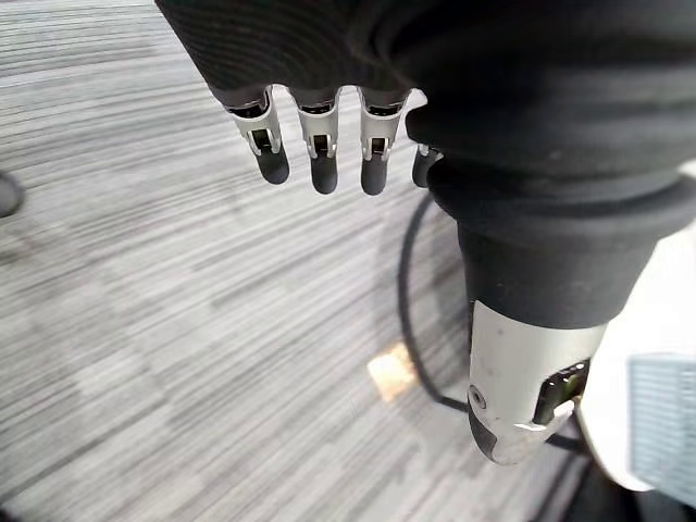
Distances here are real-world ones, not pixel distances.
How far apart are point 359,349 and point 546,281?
0.654 meters

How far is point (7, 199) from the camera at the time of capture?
41.1cm

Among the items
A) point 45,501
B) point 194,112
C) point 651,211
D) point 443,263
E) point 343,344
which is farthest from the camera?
point 443,263

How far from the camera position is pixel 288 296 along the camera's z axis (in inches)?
24.37

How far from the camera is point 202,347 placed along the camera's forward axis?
53.4cm

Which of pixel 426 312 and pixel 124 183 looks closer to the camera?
pixel 124 183

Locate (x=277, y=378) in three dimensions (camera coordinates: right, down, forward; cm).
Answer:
(-14.5, 19.6, 59.9)

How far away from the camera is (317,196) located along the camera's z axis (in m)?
0.664

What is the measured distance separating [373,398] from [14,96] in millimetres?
757

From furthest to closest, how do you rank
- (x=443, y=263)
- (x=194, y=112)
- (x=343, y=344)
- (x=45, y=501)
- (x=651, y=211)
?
(x=443, y=263) > (x=343, y=344) > (x=194, y=112) > (x=45, y=501) > (x=651, y=211)

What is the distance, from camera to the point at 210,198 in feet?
1.807

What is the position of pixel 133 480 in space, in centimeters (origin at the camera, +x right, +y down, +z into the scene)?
(-32.4, 30.1, 47.4)

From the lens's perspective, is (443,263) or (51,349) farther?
(443,263)

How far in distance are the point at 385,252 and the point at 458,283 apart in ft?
0.832

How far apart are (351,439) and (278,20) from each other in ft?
2.376

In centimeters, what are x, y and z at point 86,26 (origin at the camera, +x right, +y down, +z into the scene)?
(-39.2, -35.5, 46.8)

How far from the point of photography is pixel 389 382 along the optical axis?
28.98 inches

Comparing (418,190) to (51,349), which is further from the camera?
(418,190)

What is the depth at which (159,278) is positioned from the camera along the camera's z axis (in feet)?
1.656

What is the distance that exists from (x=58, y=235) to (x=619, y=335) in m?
0.898

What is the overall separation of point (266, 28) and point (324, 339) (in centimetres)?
61.6

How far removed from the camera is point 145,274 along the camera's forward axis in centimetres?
49.5

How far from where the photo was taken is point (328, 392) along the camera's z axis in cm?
65.4
